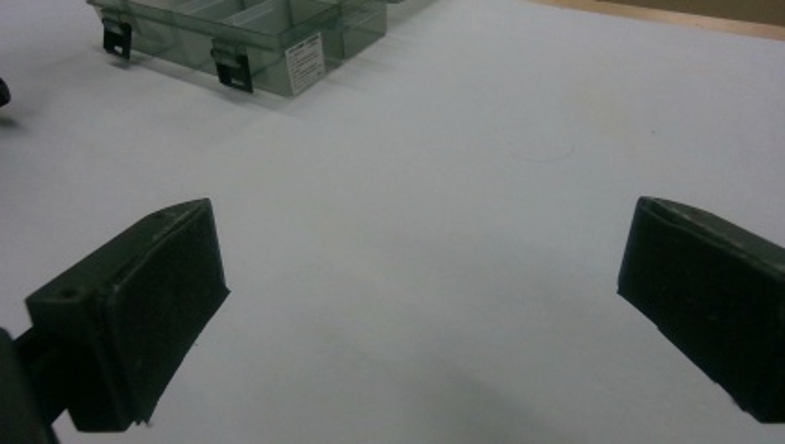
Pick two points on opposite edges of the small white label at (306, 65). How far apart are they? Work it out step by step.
Real size ≈ 2.7 cm
Edges: (302, 42), (310, 84)
Apparent size = sqrt((310 - 302)^2 + (84 - 42)^2) = 43 px
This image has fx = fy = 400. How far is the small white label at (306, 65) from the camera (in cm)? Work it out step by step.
Distance from the camera = focal length * real size / apparent size = 400 * 2.7 / 43 = 25.1 cm
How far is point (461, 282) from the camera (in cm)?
16.4
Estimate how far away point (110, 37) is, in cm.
29.9
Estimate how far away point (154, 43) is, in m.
0.297
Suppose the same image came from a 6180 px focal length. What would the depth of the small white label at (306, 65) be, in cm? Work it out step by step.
Distance from the camera = focal length * real size / apparent size = 6180 * 2.7 / 43 = 388.0 cm
